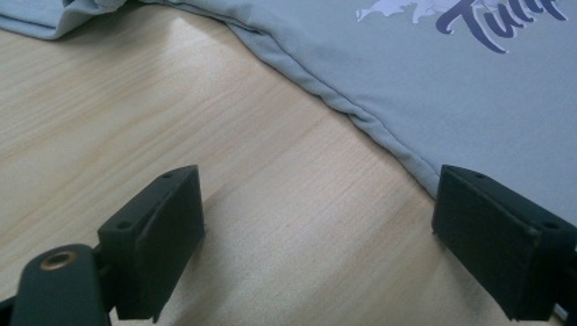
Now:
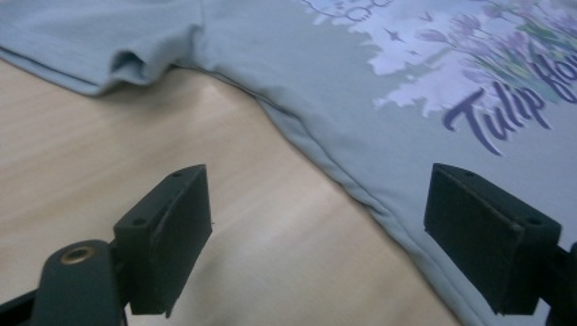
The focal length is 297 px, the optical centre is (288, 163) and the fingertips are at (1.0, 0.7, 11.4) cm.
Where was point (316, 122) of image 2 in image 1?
[288, 35]
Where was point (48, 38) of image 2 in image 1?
out of view
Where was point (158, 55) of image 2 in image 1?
out of view
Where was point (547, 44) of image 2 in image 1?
out of view
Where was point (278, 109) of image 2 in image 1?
[249, 30]
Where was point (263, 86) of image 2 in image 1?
[229, 5]
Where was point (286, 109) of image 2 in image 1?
[256, 27]
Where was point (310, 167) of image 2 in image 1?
[286, 84]
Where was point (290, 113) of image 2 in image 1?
[261, 31]
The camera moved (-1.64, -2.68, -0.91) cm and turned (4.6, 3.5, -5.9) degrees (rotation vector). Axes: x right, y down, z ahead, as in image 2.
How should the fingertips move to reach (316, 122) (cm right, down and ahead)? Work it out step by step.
Match in image 1: (288, 35)
Lens distortion: small
With the camera's turn undone = (288, 35) rotated by (-4.6, -3.5, 5.9) degrees = (282, 62)
Parallax in y = 62 - 122 = -60 px
Pixels from centre = 62 - 163 = -101 px
Depth = (focal length · move down - pixels from centre · move ahead) / parallax = (297 · (-2.68) - (-101) · (-0.91)) / (-60) = (-795.96 - 91.91) / (-60) = -887.87 / (-60) = 14.8 cm
Right of the camera = (x - centre x) · depth / focal length = (316 - 288) · 14.8 / 297 = 1.4 cm
Down from the camera = (y - centre y) · depth / focal length = (122 - 163) · 14.8 / 297 = -2.0 cm
Offset = (right, down, depth) - fingertips = (1.4, -2.0, 14.8) - (1.0, 0.7, 11.4) = (0.4, -2.7, 3.4) cm
Would the fingertips close on that exact spot? no
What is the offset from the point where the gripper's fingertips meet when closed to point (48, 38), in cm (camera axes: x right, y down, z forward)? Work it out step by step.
Match in image 1: out of view, so can't triangulate
Depth by eye ≈ 17.4 cm
Right of the camera ≈ -14.3 cm
Down from the camera ≈ -7.4 cm
Offset = (right, down, depth) - fingertips = (-14.3, -7.4, 17.4) - (1.0, 0.7, 11.4) = (-15.3, -8.1, 6.0) cm
Would the fingertips close on that exact spot? no
